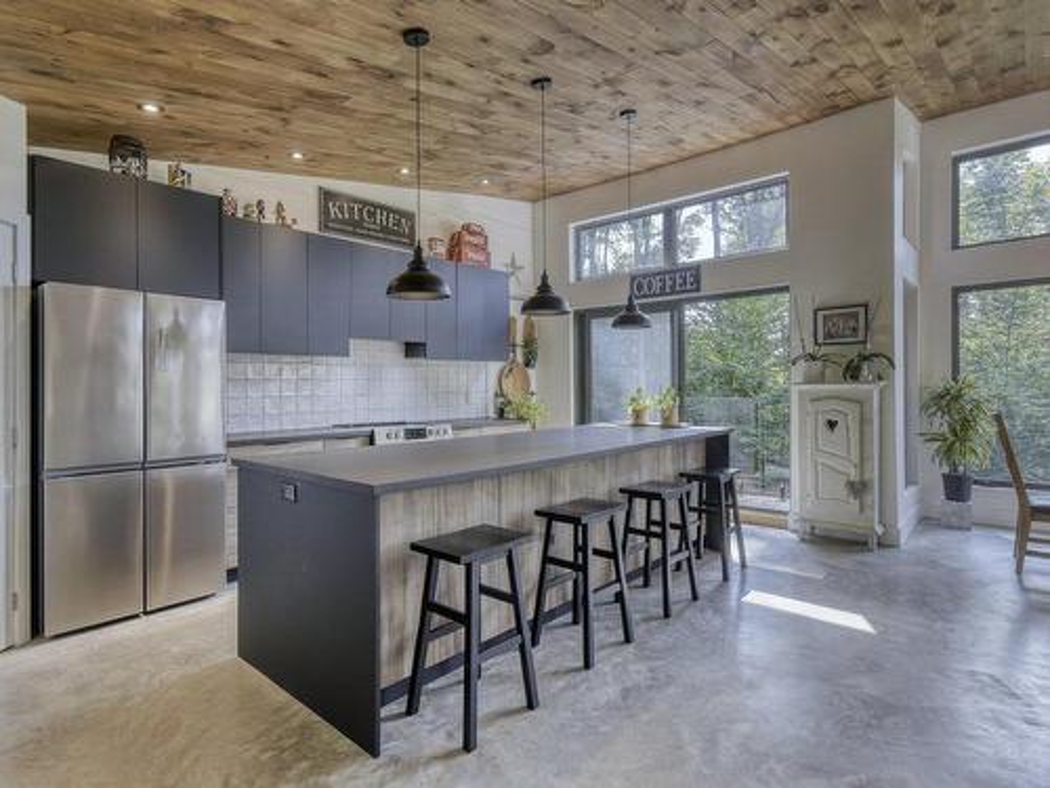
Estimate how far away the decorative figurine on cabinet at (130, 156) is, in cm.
382.4
